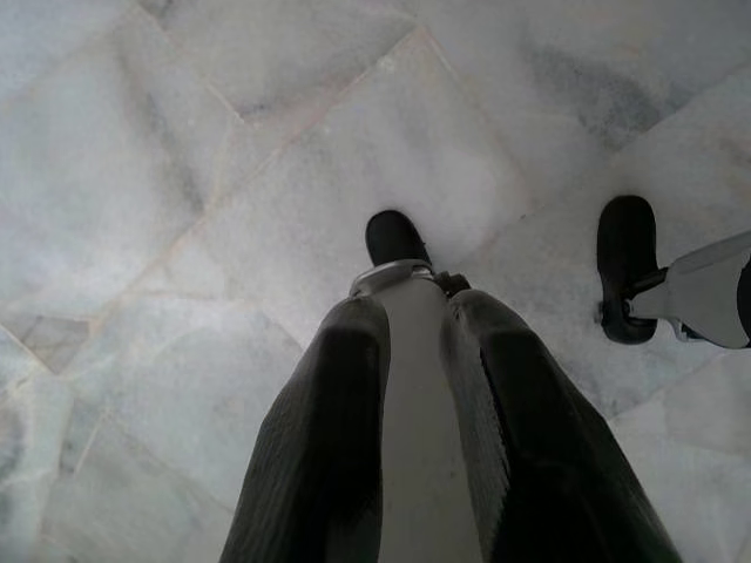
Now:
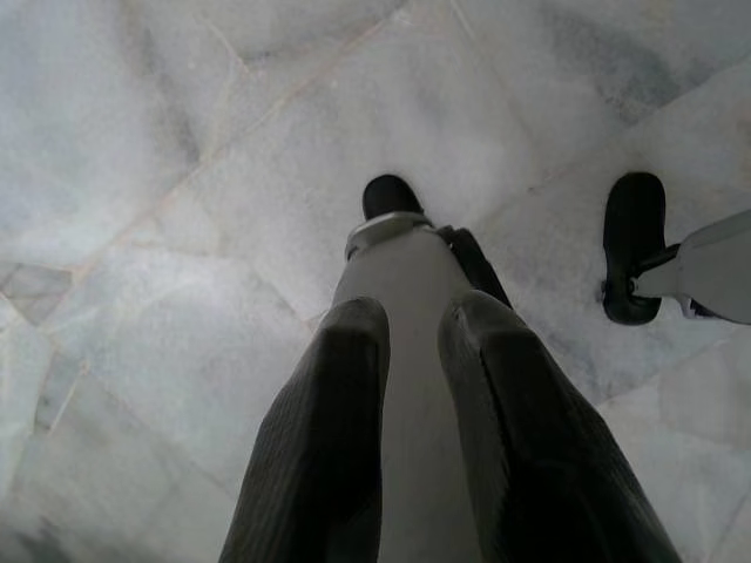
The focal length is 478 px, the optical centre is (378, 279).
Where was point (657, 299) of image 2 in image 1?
[652, 320]
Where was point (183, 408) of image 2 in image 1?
[200, 446]
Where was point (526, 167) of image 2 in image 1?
[516, 197]
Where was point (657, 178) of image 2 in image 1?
[645, 200]
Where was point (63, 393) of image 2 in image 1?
[86, 437]
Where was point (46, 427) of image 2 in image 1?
[70, 470]
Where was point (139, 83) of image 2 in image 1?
[143, 142]
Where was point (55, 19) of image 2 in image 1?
[64, 88]
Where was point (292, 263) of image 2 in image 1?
[297, 301]
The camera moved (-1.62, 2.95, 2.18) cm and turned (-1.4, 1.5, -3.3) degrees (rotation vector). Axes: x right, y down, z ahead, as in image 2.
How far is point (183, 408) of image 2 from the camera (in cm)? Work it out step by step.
In image 1: (200, 446)
Lens distortion: small
Corrected for the turn = (200, 446) rotated by (1.4, -1.5, 3.3) degrees = (178, 424)
Parallax in y = 424 - 408 = 16 px
Pixels from centre = 424 - 279 = 145 px
Depth = (focal length * move down - pixels from centre * move ahead) / parallax = (478 * 2.95 - 145 * 2.18) / 16 = (1410.1 - 316.1) / 16 = 1094 / 16 = 68.4 cm
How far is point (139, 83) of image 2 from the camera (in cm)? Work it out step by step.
In image 1: (143, 142)
Lens distortion: small
Corrected for the turn = (143, 142) rotated by (1.4, -1.5, 3.3) degrees = (134, 113)
Parallax in y = 113 - 83 = 30 px
Pixels from centre = 113 - 279 = -166 px
Depth = (focal length * move down - pixels from centre * move ahead) / parallax = (478 * 2.95 - (-166) * 2.18) / 30 = (1410.1 - (-361.88)) / 30 = 1771.98 / 30 = 59.1 cm
